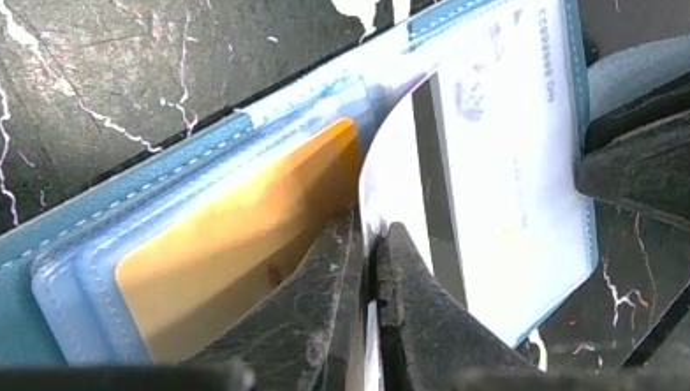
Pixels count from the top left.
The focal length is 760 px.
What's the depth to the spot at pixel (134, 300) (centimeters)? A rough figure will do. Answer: Approximately 13 centimeters.
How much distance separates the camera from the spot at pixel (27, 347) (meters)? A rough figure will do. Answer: Estimated at 0.12 meters.
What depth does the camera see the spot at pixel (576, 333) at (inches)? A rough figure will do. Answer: 10 inches, roughly.
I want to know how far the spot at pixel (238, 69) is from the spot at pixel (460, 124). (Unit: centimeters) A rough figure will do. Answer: It's about 6 centimeters.
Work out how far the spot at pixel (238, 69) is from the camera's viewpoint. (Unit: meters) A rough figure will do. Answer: 0.14 meters, roughly.
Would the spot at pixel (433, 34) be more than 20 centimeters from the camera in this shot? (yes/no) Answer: no
